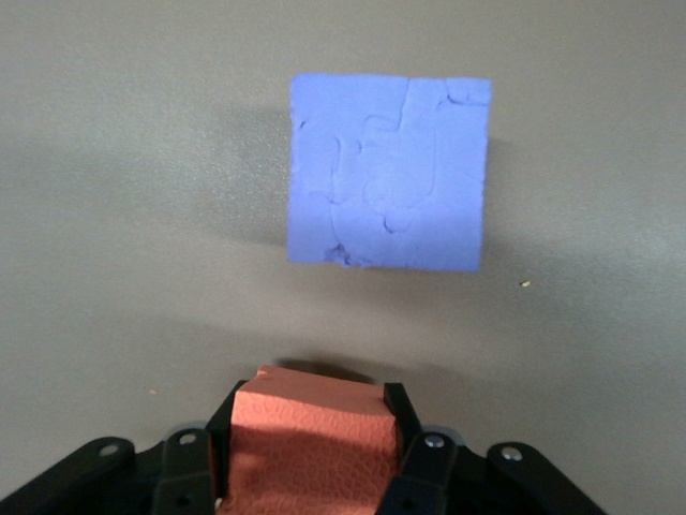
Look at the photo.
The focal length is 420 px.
Measured from the camera, the closer of the orange block at pixel (310, 451) and the spot at pixel (584, 21) is the orange block at pixel (310, 451).
Measured from the camera, the purple cube at pixel (388, 171) is 0.130 m away.
The real-world distance between the orange block at pixel (310, 451) and the purple cube at pixel (388, 171) is approximately 0.090 m.
By my estimate, the spot at pixel (209, 464) is 0.099 m from the camera.
Looking through the camera, the spot at pixel (268, 356) is about 0.197 m away.
The spot at pixel (408, 475) is at a depth of 0.093 m.
